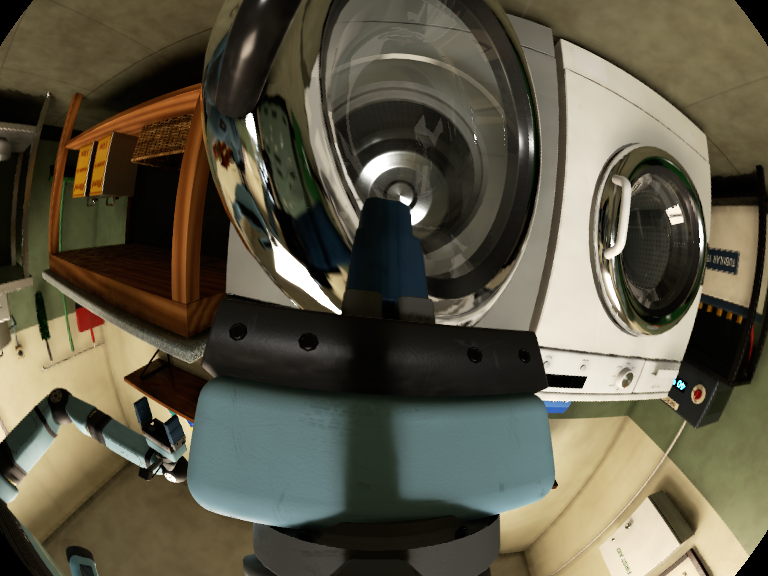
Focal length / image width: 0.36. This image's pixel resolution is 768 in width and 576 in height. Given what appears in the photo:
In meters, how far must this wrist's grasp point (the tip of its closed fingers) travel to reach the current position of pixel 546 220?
0.417

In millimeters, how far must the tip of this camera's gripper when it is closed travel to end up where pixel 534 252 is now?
402

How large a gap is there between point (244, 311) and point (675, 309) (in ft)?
2.636

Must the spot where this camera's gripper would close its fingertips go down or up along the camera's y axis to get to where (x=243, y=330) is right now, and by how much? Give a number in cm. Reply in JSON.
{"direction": "down", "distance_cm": 3.8}

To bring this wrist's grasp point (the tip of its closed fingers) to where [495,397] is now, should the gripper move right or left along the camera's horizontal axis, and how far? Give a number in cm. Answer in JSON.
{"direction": "right", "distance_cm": 3.2}

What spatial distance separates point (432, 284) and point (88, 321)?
2436 millimetres

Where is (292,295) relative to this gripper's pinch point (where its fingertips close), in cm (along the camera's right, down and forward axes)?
(-4.8, 3.2, 1.6)

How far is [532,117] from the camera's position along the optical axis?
0.980 feet

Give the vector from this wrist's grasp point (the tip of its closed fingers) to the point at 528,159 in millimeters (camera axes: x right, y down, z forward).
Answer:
(210, -157, 197)

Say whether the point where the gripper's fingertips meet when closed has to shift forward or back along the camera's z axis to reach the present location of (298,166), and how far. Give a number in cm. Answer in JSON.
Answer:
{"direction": "back", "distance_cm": 2.3}

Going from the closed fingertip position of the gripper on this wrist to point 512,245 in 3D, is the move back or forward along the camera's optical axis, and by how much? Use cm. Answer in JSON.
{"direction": "forward", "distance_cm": 19.5}

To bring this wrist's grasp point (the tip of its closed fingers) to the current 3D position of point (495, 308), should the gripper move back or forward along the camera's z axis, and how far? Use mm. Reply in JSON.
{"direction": "forward", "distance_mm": 324}

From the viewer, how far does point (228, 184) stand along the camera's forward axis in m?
0.103

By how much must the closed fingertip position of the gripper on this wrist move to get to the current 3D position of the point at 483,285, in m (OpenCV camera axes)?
(0.109, 0.025, 0.153)

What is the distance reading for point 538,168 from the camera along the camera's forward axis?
332 mm

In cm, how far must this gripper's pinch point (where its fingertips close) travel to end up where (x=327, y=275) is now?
3.4

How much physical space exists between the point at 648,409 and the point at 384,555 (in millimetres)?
1849

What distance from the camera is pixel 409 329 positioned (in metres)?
0.070

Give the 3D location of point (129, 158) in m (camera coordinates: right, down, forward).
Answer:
(-0.970, -0.493, 0.634)

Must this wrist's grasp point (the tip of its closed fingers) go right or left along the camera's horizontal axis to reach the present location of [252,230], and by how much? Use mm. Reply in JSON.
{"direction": "left", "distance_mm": 59}
